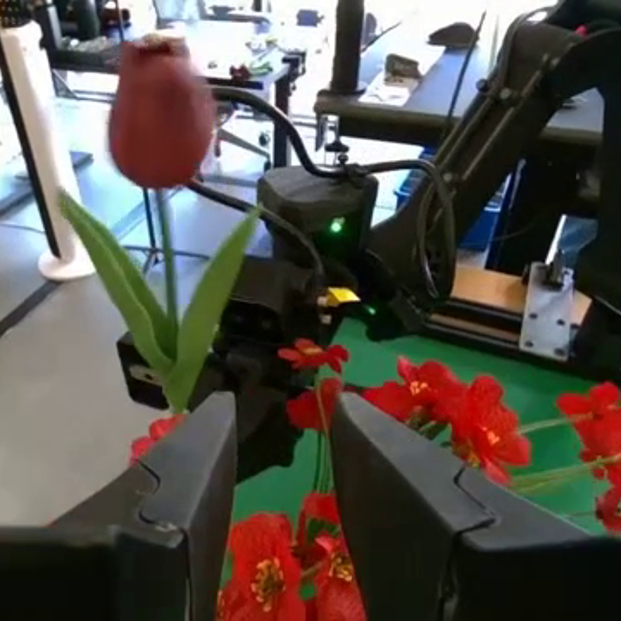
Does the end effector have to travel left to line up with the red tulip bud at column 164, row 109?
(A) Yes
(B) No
(A) Yes
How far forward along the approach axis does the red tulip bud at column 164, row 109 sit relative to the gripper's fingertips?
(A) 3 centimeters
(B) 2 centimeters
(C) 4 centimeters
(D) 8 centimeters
(D) 8 centimeters
